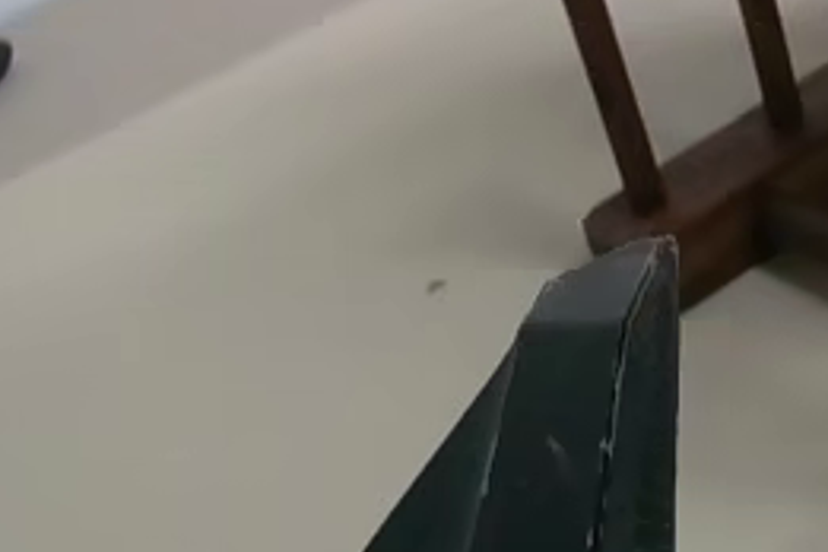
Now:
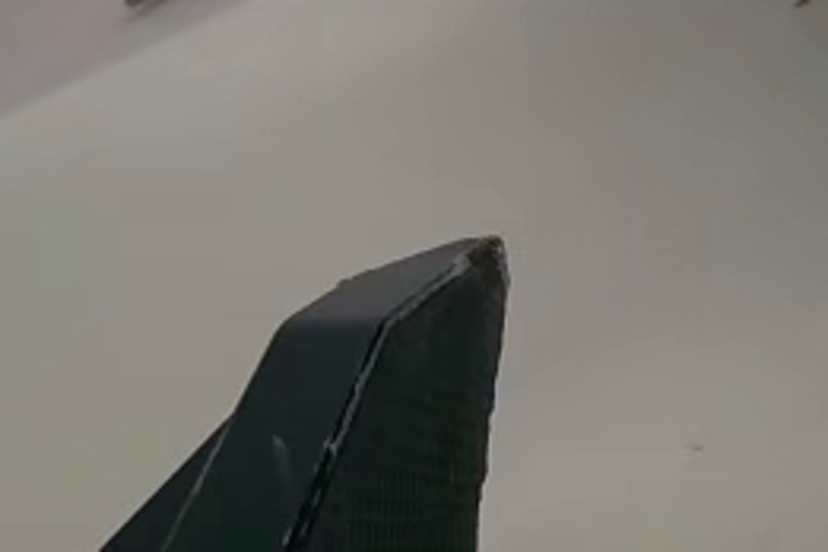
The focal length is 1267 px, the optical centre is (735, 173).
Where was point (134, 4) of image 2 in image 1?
out of view
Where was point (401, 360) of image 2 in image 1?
on the gripper
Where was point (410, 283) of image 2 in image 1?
on the gripper
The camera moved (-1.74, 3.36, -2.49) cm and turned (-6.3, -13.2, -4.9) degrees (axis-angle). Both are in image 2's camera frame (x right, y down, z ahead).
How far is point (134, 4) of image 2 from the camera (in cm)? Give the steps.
Same point in image 1: out of view, so can't triangulate
Depth ≈ 47.5 cm
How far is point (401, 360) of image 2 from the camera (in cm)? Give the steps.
Same point in image 1: it moves with the camera, so can't triangulate
Depth ≈ 7.8 cm
